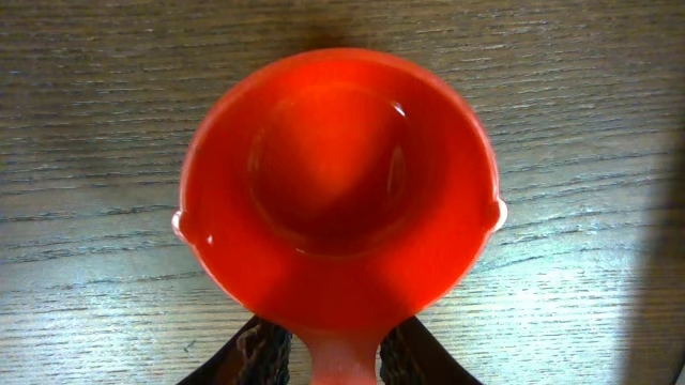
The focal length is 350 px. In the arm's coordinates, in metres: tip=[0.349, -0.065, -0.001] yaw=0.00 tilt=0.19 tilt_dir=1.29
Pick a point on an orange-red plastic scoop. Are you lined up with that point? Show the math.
Orange-red plastic scoop: at (338, 217)
Spot straight below the gripper: (339, 315)
Gap right in the picture ≈ 0.000 m
Gap up in the picture ≈ 0.027 m
Picture right, in the arm's axes = (cos(yaw), sin(yaw)) = (cos(0.00), sin(0.00)) = (1.000, 0.000)
Picture up, in the arm's axes = (-sin(yaw), cos(yaw)) = (0.000, 1.000)
Move = gap right · picture right + gap up · picture up = 0.000 · (1.000, 0.000) + 0.027 · (0.000, 1.000) = (0.000, 0.027) m
Target = tip + move = (0.349, -0.065) + (0.000, 0.027) = (0.349, -0.038) m
Length of the move = √(0.000² + 0.027²) = 0.027 m
Lined up (within 0.02 m)? 0.027 ≥ 0.02, so no
